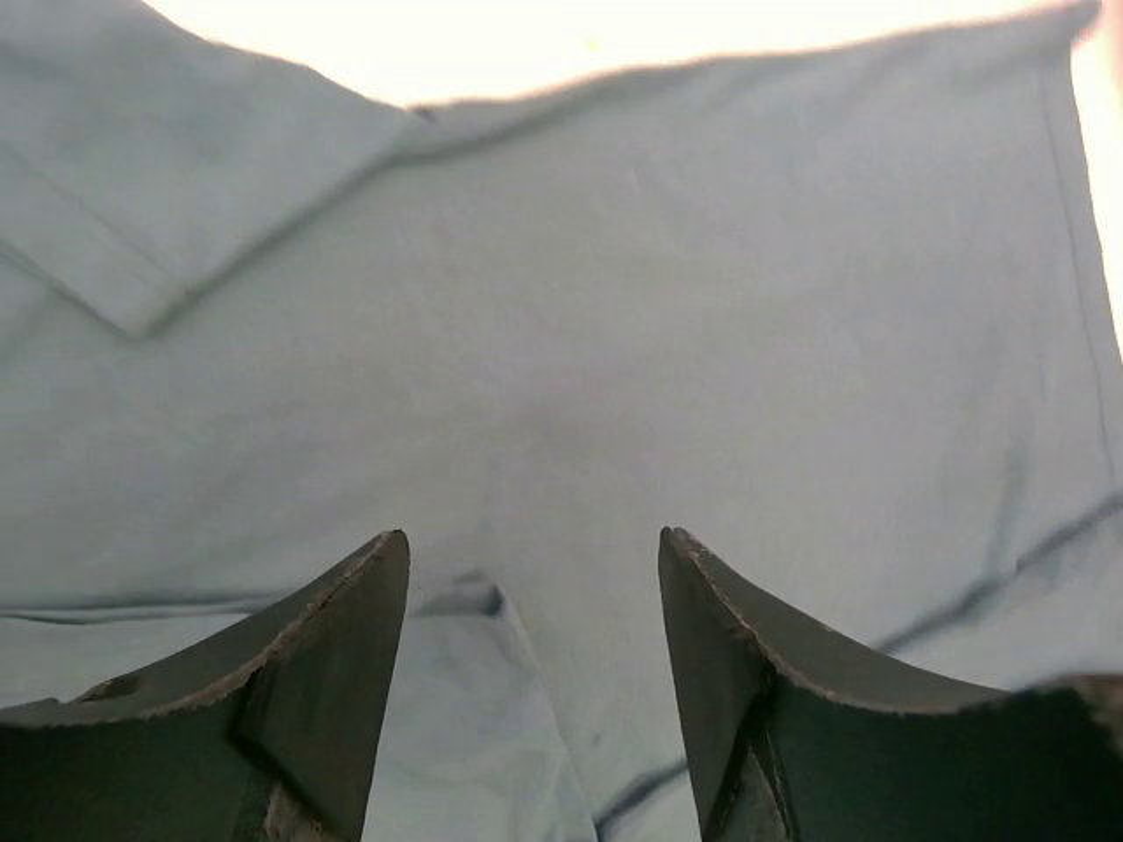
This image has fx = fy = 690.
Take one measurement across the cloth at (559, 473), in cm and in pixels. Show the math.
Physical size ≈ 28.2 cm
Edges: (536, 99), (579, 782)
Size in the image = √((579 − 536)² + (782 − 99)²) = 684 px
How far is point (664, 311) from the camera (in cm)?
29.8
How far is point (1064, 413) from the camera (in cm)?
39.5
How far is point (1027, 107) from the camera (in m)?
0.38
